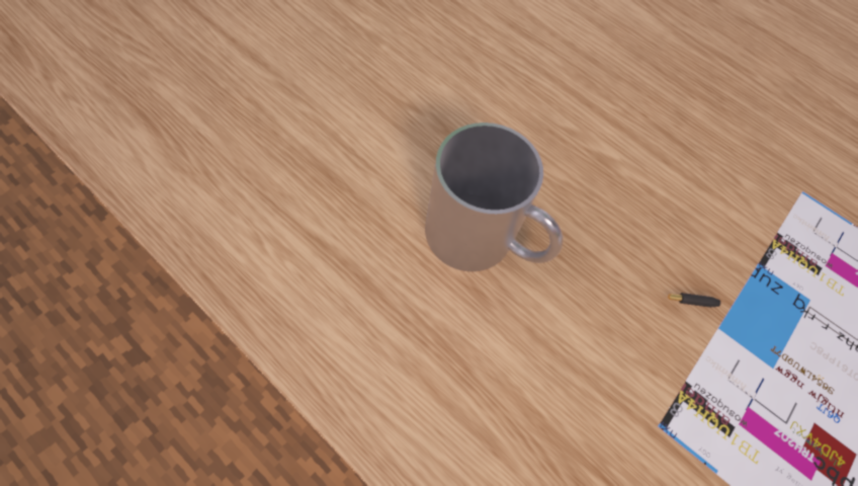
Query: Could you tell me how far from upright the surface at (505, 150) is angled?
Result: Roughly 0 degrees.
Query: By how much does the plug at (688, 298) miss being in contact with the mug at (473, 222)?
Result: Roughly 119 mm.
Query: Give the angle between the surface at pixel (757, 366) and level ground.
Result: Roughly 0 degrees.
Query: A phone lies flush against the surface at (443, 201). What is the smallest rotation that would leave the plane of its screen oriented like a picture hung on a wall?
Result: Roughly 0 degrees.
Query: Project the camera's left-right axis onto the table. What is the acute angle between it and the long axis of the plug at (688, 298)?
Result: Roughly 6 degrees.
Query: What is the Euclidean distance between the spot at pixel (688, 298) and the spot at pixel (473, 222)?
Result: Roughly 215 mm.
